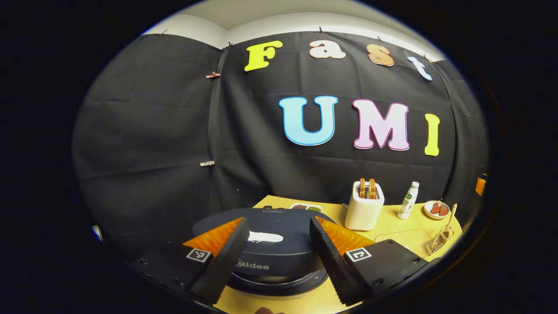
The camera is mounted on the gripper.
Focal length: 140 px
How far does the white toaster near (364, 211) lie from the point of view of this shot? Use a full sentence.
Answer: The z-distance from the camera to the white toaster near (364, 211) is 15.8in.
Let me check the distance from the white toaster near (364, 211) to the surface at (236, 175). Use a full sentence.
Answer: The 3D distance between the white toaster near (364, 211) and the surface at (236, 175) comes to 31.2in.
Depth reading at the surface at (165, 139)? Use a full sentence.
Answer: The image puts the surface at (165, 139) at a depth of 22.6in.
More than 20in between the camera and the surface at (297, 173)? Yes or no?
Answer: Yes.
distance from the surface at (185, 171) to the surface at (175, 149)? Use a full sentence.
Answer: Measured point to point, the surface at (185, 171) and the surface at (175, 149) are 6.6in apart.
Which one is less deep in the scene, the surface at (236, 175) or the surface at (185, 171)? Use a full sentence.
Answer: Between the surface at (236, 175) and the surface at (185, 171), the one closer to the camera is the surface at (185, 171).
